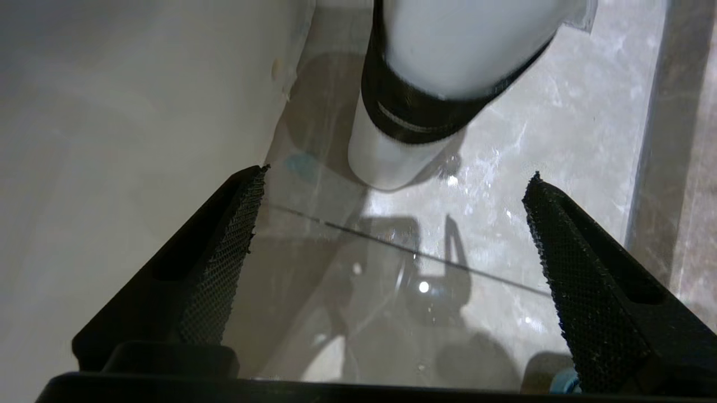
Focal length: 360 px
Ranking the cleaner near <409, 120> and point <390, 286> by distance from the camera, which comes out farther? Point <390, 286>.
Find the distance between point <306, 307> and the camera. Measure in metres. 0.250 metres.
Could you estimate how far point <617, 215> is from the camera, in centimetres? 28.7 centimetres.
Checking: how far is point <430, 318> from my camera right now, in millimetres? 258 millimetres.
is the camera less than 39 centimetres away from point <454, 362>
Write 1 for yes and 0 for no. 1
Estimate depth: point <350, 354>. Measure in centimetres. 25.0 centimetres.
